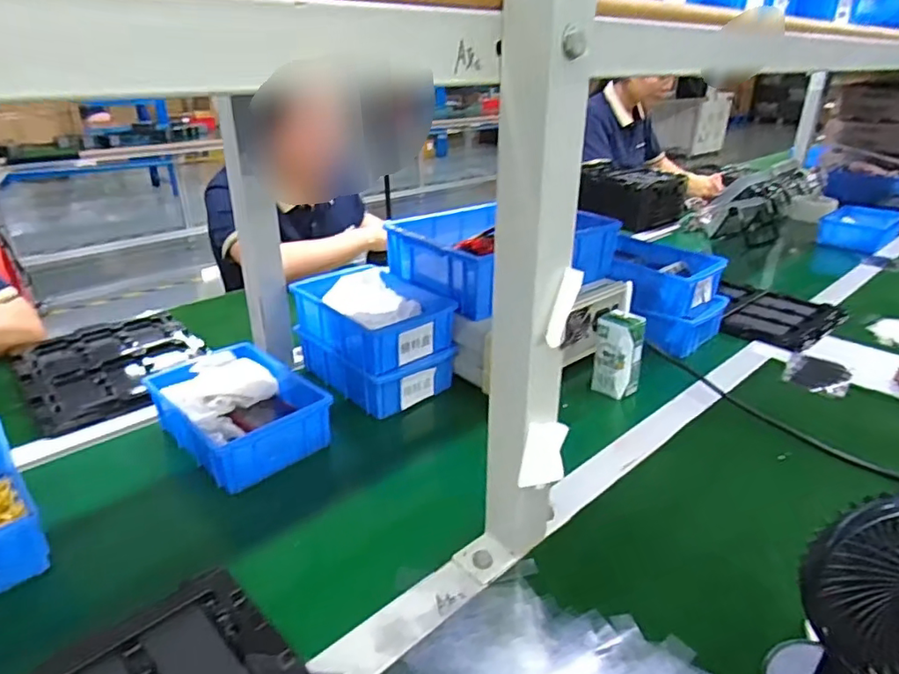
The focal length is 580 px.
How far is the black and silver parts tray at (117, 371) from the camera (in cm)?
80.1
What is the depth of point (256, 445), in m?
0.64
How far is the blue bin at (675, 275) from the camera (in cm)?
89.6
